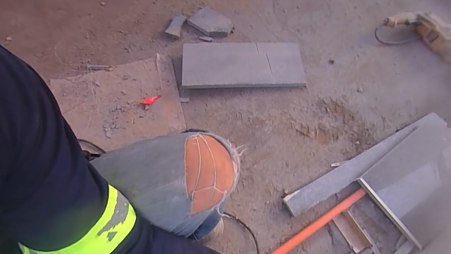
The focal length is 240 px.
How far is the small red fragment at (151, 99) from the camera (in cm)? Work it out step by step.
Edge pixels: (142, 101), (160, 96)
Actual size ≈ 6.7 cm
Size in pixels = sqrt((160 - 142)^2 + (101 - 96)^2) = 19 px
Distance from the camera = focal length * actual size / size in pixels = 240 * 6.7 / 19 = 84.6 cm
